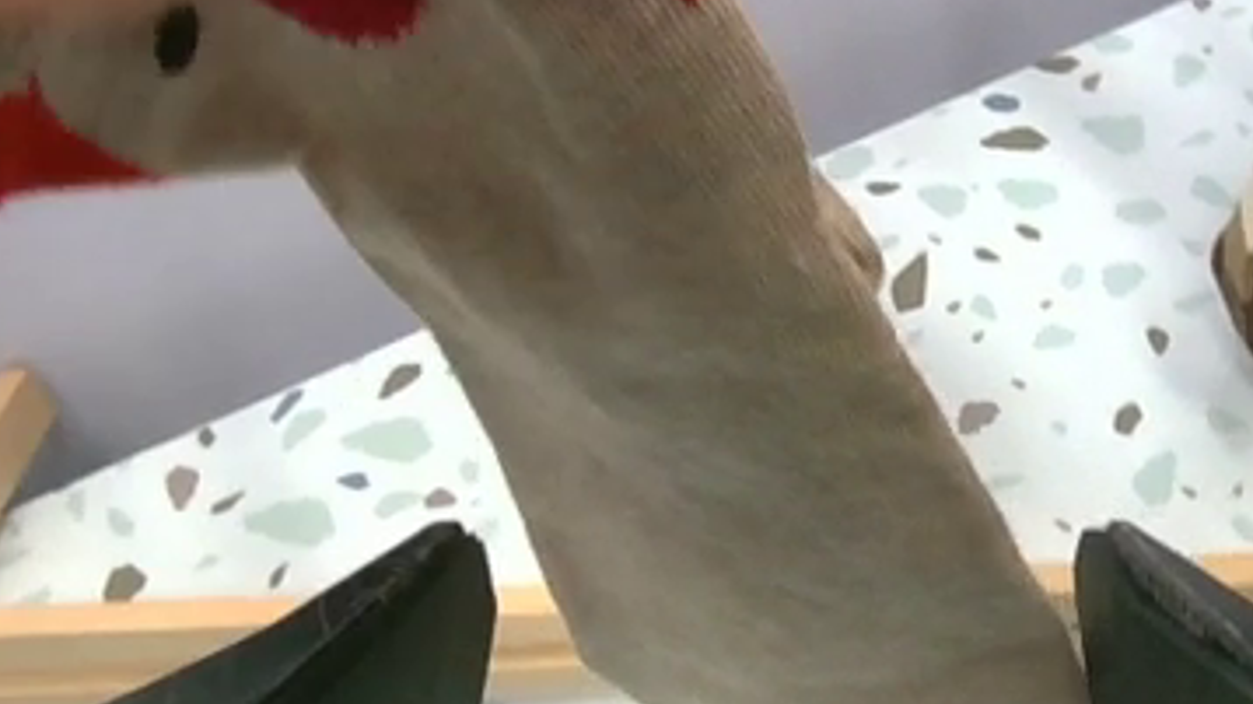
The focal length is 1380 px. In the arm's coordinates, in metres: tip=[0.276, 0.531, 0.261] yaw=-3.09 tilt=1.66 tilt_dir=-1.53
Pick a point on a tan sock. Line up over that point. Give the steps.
Tan sock: pixel (691, 344)
Spot straight below the gripper: (770, 530)
Error right in the image ≈ -0.004 m
Error up in the image ≈ 0.001 m
Image right, in the arm's axes = (cos(yaw), sin(yaw)) = (cos(-3.09), sin(-3.09)) = (-0.999, -0.052)
Image up, in the arm's axes = (-sin(yaw), cos(yaw)) = (0.052, -0.999)
Move = error right × image right + error up × image up = -0.004 × (-0.999, -0.052) + 0.001 × (0.052, -0.999) = (0.004, -0.001) m
Goal = tip + move = (0.276, 0.531) + (0.004, -0.001) = (0.280, 0.530) m
Length of the move = √(0.004² + (-0.001)²) = 0.004 m
Lined up to begin with (within 0.02 m)? 0.004 < 0.02, so yes
